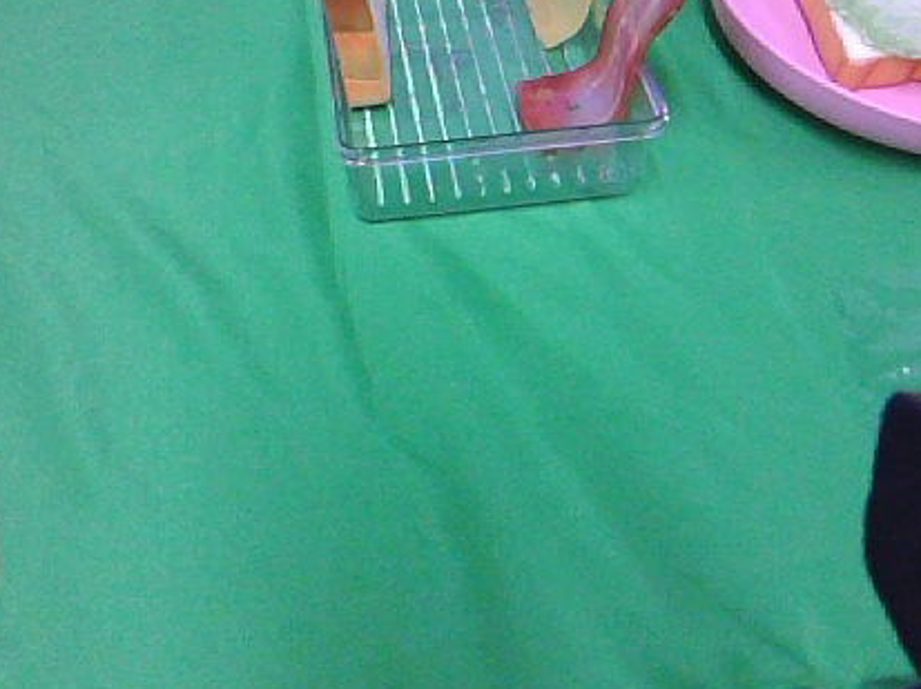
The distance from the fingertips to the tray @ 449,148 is 0.32 m.
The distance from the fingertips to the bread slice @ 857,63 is 0.43 m.
